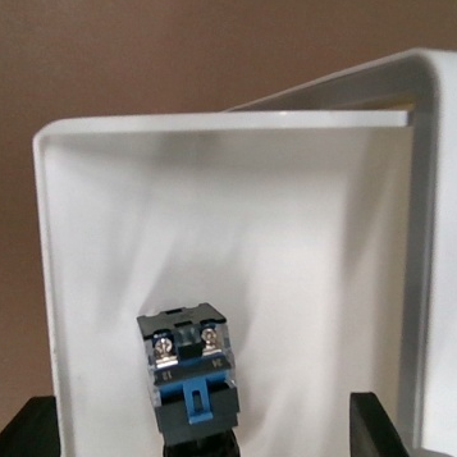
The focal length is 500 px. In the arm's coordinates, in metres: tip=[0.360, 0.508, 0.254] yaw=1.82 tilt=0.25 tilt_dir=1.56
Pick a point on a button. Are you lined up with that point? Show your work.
Button: at (197, 406)
Spot straight below the gripper: (201, 394)
Error right in the picture ≈ -0.001 m
Error up in the picture ≈ -0.004 m
Picture right, in the arm's axes = (cos(yaw), sin(yaw)) = (cos(1.82), sin(1.82)) = (-0.247, 0.969)
Picture up, in the arm's axes = (-sin(yaw), cos(yaw)) = (-0.969, -0.247)
Move = error right * picture right + error up * picture up = -0.001 * (-0.247, 0.969) + (-0.004) * (-0.969, -0.247) = (0.004, 0.000) m
Goal = tip + move = (0.360, 0.508) + (0.004, 0.000) = (0.364, 0.508) m
Distance to move = sqrt(0.004^2 + 0.000^2) = 0.004 m
Lined up (within 0.02 m)? 0.004 < 0.02, so yes
